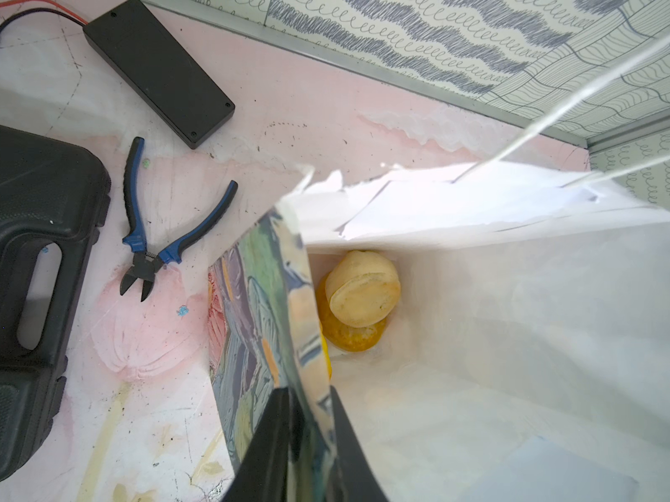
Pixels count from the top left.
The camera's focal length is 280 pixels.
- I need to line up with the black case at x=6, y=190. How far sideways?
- To line the gripper up with the black case at x=6, y=190, it needs to move 21.5 centimetres left.
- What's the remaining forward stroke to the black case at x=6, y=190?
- The axial distance from the jaws to the black case at x=6, y=190 is 13.6 centimetres.
